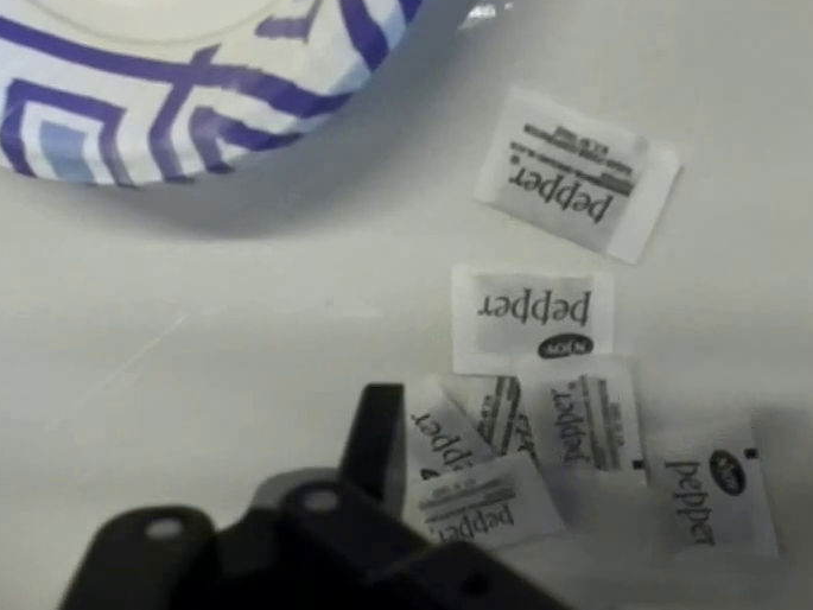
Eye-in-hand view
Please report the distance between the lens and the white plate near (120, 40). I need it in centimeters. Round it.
18
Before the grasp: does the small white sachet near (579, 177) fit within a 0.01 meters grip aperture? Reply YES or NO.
NO
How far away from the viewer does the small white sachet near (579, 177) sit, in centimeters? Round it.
18
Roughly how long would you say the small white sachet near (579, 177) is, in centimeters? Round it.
4
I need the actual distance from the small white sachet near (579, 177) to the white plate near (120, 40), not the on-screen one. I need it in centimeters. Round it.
10
